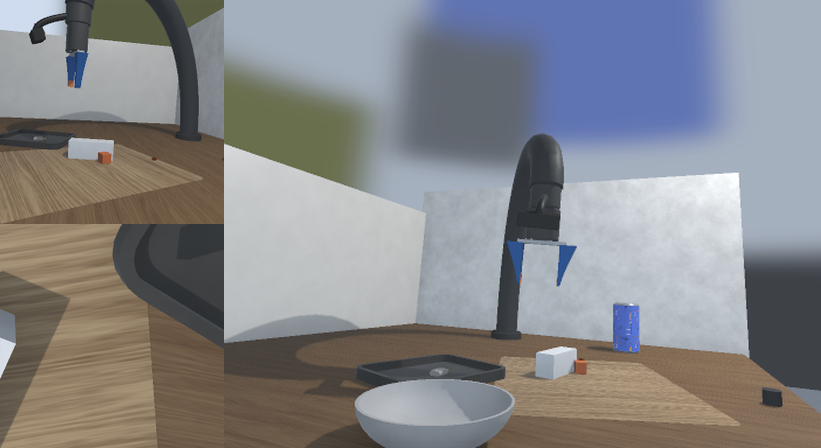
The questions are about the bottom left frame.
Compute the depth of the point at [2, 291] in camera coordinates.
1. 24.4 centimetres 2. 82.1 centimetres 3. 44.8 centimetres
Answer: 1.
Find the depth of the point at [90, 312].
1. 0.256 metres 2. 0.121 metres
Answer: 1.
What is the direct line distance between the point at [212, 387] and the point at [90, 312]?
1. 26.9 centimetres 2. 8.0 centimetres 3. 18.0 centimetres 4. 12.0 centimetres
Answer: 2.
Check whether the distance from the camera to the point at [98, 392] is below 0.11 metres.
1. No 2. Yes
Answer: 1.
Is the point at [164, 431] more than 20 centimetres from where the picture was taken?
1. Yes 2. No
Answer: 1.
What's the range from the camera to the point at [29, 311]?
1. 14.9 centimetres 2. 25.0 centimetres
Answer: 2.
